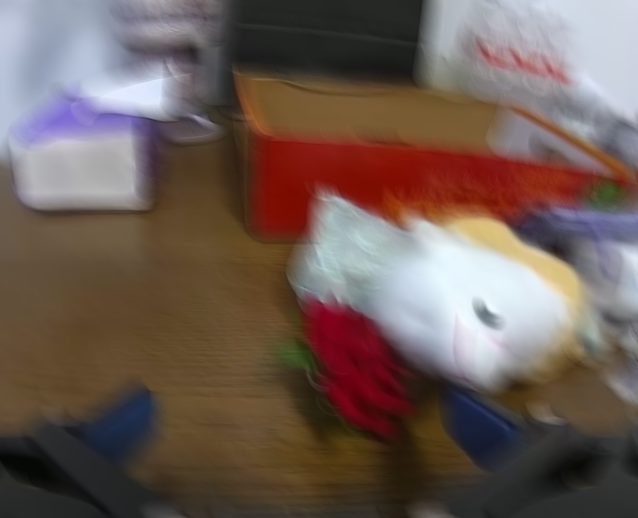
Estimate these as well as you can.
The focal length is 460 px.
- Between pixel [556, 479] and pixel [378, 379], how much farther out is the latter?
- Estimated 0.065 m.
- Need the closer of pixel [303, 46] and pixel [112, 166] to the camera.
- It's pixel [112, 166].
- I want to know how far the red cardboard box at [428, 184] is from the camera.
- It's 0.293 m away.
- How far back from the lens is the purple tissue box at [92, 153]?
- I'd estimate 0.288 m.
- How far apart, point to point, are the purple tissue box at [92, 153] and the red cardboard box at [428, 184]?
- 0.232 m
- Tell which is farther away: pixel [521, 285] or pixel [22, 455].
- I'd go with pixel [521, 285].
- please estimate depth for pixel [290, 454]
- I'd say 0.163 m.
